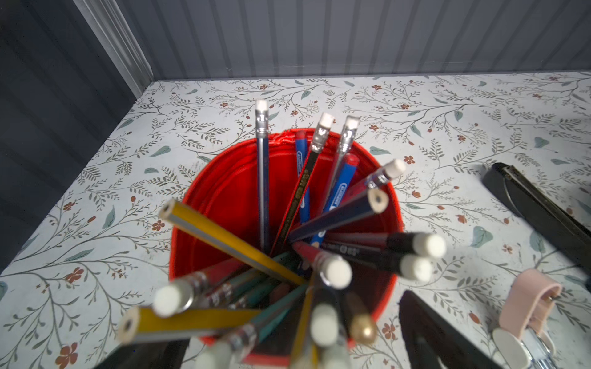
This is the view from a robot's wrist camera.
**Question:** Let me know the depth of the red pencil cup at (224, 191). Report lengths in metres.
**Answer:** 0.125

**Question:** When you look at this picture and think about how far things are from the camera, which would you say is nearer, the spot at (453, 160) or the spot at (521, 215)?
**Answer:** spot at (521, 215)

**Question:** Give me the depth of the spot at (459, 176). Report lengths in metres.
**Answer:** 0.294

**Question:** I want to know how far the spot at (56, 339) is from the spot at (304, 74). Report lengths in metres.
**Answer:** 0.557

